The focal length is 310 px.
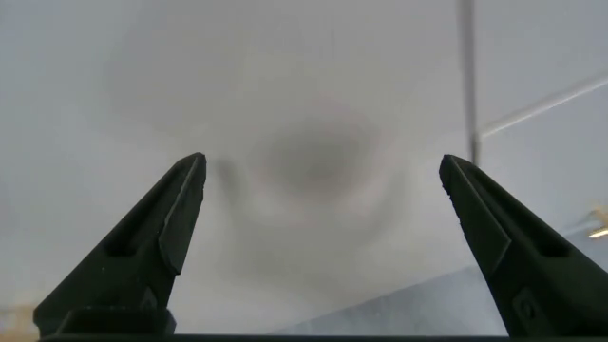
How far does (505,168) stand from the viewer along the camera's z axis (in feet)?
0.78

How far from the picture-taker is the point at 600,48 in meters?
0.16

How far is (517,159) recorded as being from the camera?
0.23 metres

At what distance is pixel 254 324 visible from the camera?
45.1 centimetres

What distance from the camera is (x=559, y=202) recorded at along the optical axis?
338 mm

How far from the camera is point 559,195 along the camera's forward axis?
320mm

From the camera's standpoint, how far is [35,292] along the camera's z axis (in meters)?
0.22

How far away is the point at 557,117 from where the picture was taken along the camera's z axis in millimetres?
199

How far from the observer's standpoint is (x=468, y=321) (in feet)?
1.95
